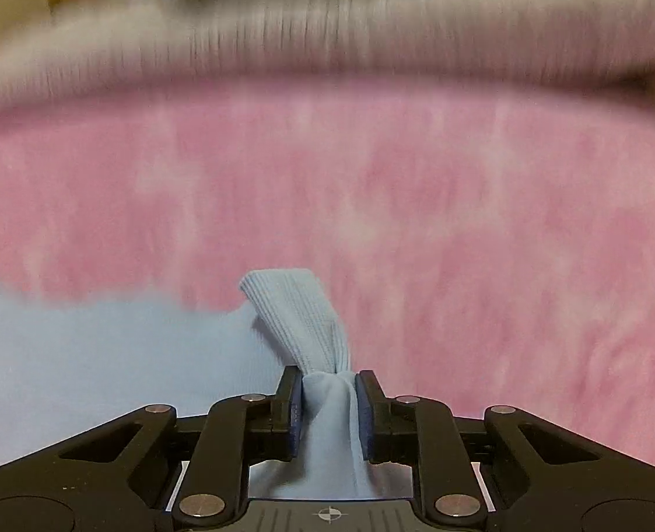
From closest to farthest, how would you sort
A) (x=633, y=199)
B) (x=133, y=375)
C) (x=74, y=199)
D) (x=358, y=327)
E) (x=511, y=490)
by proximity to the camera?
(x=511, y=490) → (x=133, y=375) → (x=358, y=327) → (x=633, y=199) → (x=74, y=199)

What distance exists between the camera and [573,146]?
32.6 cm

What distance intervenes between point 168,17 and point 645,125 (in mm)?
631

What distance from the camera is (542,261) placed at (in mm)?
225

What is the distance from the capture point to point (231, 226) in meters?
0.279

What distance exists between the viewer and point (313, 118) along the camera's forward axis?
0.401 metres

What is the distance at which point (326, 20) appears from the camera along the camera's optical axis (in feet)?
1.451

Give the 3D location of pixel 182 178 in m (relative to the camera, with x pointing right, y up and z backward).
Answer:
(-0.119, 0.073, -0.339)

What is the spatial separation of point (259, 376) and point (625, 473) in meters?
0.133

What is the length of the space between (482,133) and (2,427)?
398 mm

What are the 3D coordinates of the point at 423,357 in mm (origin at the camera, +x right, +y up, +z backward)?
(43, -40, -185)

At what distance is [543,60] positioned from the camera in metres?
0.392

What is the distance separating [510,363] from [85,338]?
0.652 ft

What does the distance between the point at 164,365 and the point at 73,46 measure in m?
0.636

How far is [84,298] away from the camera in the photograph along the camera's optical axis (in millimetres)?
234

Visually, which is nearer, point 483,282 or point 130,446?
point 130,446

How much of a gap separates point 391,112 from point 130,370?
335 mm

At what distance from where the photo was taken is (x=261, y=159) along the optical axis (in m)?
0.346

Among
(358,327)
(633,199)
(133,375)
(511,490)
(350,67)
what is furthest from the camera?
(350,67)

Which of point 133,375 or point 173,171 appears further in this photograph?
point 173,171

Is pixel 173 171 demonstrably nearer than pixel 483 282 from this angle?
No

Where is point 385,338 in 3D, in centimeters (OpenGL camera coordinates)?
(2.7, -3.3, -19.6)

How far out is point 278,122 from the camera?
401 millimetres
